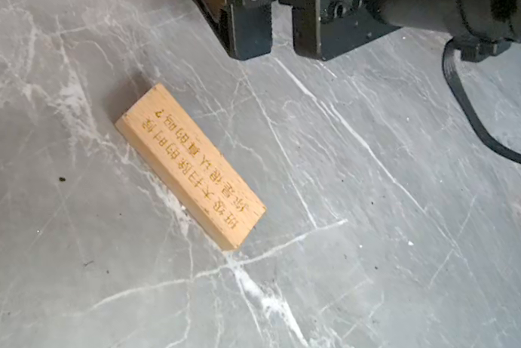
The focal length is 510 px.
> Jaw opening for the printed bar in inches?
1.1 in.
> Along the viewing direction, how far away is the printed bar in inches?
9.0 in.
